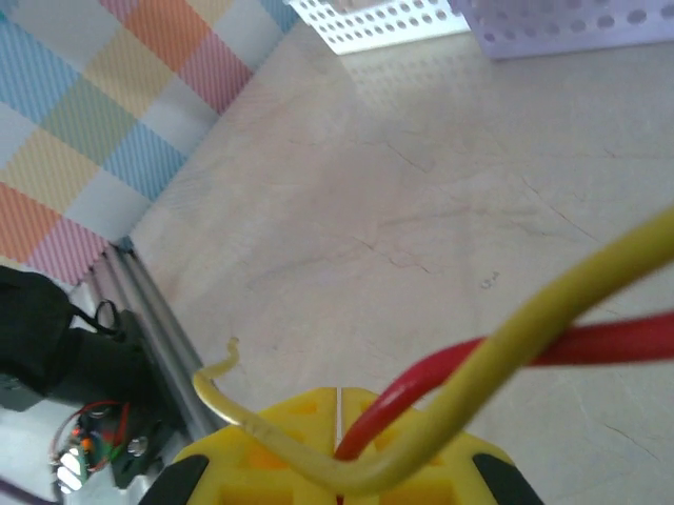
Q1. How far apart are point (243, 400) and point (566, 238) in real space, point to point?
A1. 22.5cm

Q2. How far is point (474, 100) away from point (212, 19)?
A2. 48.2cm

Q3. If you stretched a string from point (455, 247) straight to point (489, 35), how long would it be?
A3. 15.7cm

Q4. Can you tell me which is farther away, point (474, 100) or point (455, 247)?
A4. Point (474, 100)

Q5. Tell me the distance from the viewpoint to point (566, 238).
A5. 20.7cm

